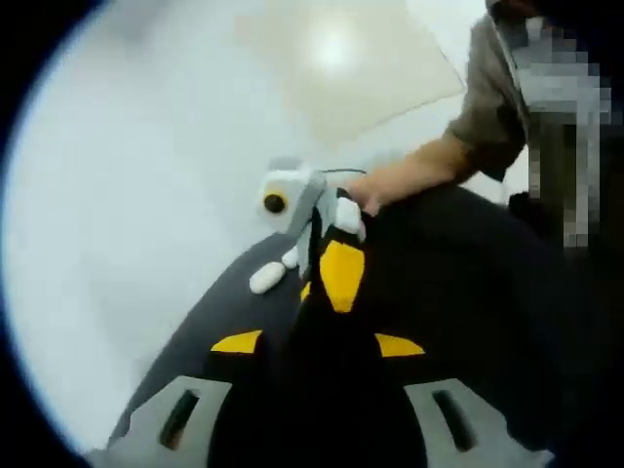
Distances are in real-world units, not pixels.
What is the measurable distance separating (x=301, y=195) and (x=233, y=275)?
43.9cm

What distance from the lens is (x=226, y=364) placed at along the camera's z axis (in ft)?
0.227

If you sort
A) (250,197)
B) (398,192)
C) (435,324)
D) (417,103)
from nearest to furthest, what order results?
(435,324)
(398,192)
(417,103)
(250,197)

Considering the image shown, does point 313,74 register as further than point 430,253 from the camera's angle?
Yes

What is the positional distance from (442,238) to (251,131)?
697mm

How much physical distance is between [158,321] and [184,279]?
17.6 cm

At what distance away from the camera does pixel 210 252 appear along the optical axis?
2.297 ft

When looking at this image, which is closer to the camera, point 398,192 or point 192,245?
point 398,192

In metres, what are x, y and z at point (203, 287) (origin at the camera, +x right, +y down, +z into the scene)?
(-0.387, 0.158, 0.605)

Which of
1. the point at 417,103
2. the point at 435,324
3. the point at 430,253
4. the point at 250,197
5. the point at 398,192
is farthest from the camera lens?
the point at 250,197

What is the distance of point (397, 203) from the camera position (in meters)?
0.278

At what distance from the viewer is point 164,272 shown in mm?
488

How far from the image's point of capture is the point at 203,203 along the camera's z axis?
75.5 centimetres

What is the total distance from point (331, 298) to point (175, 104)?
3.253 ft

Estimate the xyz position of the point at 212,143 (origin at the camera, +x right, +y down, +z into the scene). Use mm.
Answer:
(-411, -373, 659)

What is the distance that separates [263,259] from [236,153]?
1.437 ft

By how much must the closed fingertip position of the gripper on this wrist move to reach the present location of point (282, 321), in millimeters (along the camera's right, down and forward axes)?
(-37, 38, 85)

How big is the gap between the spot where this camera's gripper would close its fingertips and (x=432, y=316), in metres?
0.077

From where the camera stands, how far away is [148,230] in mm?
478

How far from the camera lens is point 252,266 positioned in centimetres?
51.0

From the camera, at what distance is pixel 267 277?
1.003ft

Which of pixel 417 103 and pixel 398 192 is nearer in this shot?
pixel 398 192

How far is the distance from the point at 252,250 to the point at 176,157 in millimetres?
535

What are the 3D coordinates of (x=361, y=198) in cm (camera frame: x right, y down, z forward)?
(5.7, -5.5, 26.5)

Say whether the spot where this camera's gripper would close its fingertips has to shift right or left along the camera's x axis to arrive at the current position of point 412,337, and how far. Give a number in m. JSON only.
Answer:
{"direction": "right", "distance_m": 0.061}

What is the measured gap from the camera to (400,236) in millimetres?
219

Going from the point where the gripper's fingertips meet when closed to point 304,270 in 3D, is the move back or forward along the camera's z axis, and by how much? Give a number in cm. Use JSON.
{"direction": "forward", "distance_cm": 7.9}
